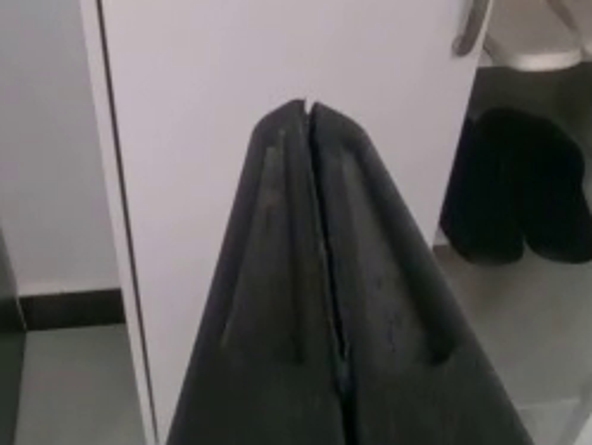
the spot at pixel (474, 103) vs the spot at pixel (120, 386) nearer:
The spot at pixel (474, 103)
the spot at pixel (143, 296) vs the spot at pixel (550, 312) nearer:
The spot at pixel (143, 296)
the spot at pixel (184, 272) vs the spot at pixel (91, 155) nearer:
The spot at pixel (184, 272)
